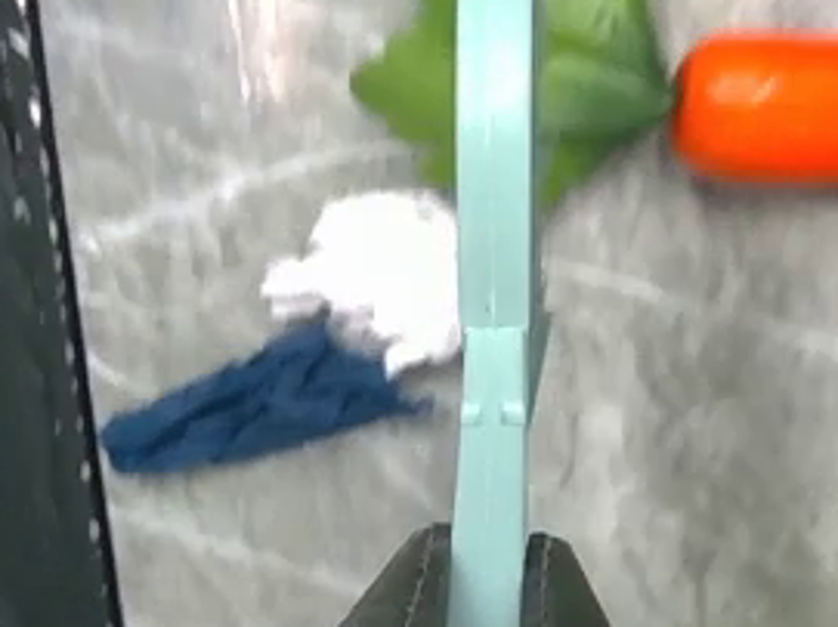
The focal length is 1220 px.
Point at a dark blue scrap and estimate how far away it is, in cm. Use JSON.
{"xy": [307, 390], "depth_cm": 40.3}
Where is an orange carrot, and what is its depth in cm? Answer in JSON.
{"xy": [774, 106], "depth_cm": 35.6}
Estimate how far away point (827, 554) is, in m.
0.413
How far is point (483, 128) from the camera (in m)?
0.158
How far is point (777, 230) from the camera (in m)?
0.397
